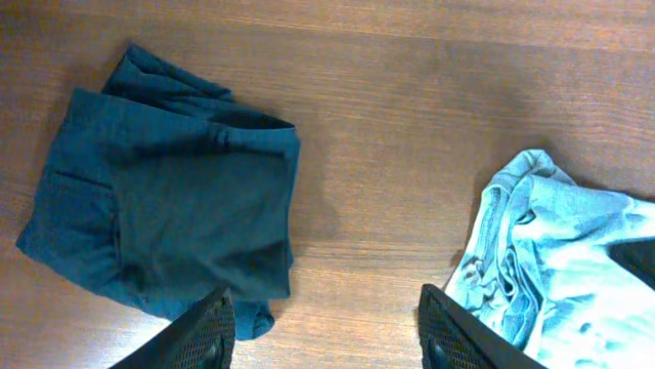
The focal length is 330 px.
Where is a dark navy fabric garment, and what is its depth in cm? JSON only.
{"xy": [160, 219], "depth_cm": 31.5}
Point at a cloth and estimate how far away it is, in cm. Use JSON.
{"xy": [539, 283], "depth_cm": 36.8}
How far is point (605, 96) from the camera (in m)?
0.377
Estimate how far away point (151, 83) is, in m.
0.362
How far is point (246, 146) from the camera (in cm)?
33.9
